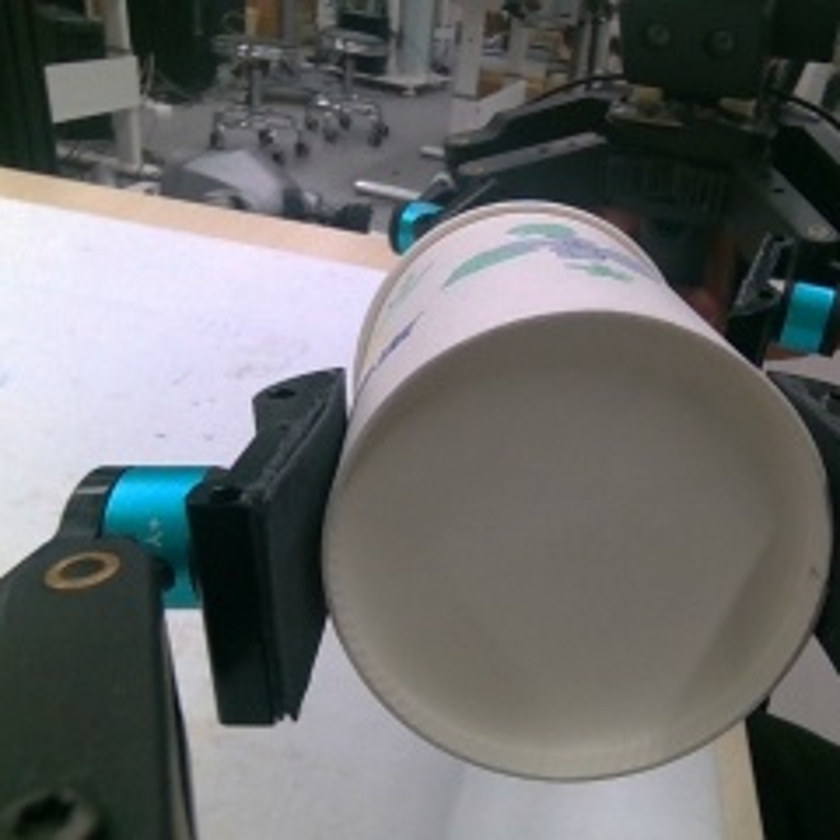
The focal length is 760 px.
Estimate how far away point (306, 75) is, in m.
4.076
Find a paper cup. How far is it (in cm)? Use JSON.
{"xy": [575, 551], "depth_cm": 8.1}
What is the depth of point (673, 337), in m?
0.075
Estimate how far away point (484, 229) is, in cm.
12.9
